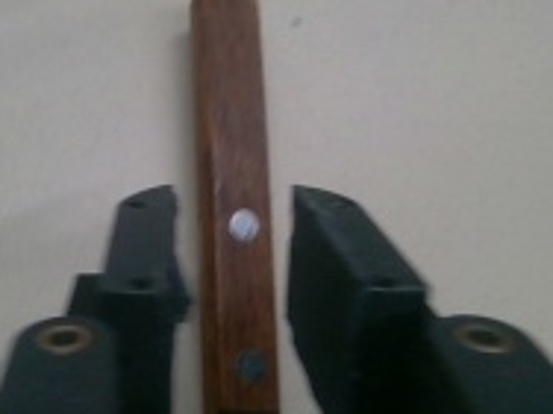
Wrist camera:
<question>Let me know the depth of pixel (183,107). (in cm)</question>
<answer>Its depth is about 15.3 cm.</answer>
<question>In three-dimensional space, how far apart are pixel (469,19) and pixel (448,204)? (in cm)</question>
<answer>That's roughly 7.0 cm.</answer>
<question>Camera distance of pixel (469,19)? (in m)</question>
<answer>About 0.209 m from the camera.</answer>
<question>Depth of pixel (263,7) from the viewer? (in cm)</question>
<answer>Pixel (263,7) sits about 17.8 cm away.</answer>
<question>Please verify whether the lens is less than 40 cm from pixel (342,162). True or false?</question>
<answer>True.</answer>
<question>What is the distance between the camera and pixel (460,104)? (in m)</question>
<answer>Depth: 0.190 m.</answer>
